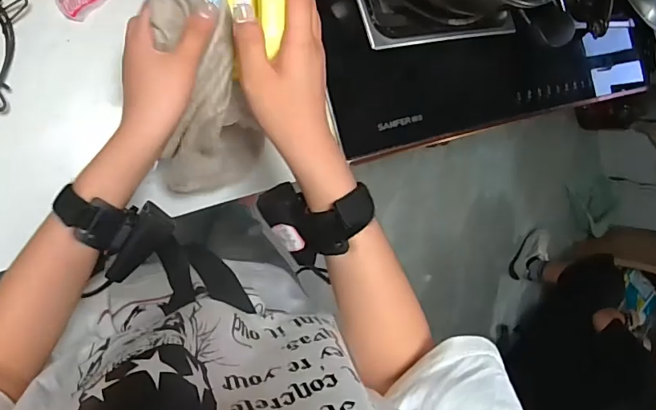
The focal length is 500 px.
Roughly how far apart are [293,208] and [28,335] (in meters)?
0.230

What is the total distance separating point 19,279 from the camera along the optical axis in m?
0.298

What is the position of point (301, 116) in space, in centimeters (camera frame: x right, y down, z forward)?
(-1.7, -6.3, 34.8)

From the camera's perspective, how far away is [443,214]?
1.620 metres

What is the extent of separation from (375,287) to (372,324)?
0.029 meters

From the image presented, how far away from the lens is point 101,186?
334mm

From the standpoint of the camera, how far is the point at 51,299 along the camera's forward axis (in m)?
0.307

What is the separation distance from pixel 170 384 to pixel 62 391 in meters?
0.100

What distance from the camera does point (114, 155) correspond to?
339 millimetres

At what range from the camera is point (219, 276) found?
1.527ft

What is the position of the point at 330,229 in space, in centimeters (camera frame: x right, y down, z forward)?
(0.2, 1.8, 37.2)

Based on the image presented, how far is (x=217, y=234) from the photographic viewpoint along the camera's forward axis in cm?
86.6

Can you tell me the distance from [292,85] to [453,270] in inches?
56.08

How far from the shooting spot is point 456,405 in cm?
30.7

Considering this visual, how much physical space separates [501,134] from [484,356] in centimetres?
152.8

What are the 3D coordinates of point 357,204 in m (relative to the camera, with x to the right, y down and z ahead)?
(0.022, -0.001, 0.367)

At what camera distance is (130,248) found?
372 mm

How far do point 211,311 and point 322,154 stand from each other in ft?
0.453
